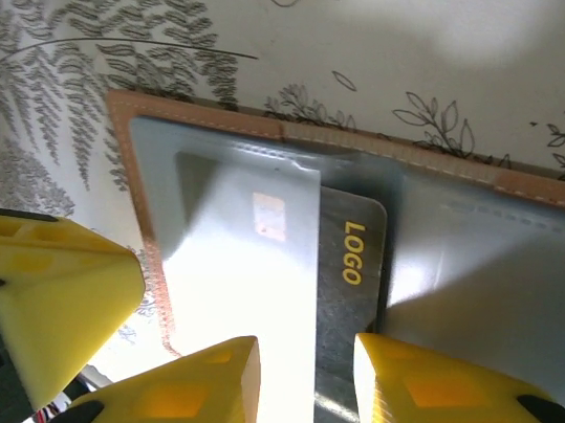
Measured from the camera, the farther of pixel 405,239 and pixel 143,64 is pixel 143,64.
Measured from the camera, the farther of the dark credit card @ 353,261 and pixel 132,119 is pixel 132,119.
Measured from the camera, the farther of pixel 26,284 and pixel 409,199 is pixel 26,284.
distance from the dark credit card @ 353,261 to pixel 202,26 is roughly 6cm
The range from the camera to pixel 202,71 is 10cm.
distance from pixel 405,239 to pixel 202,71 is roughly 6cm
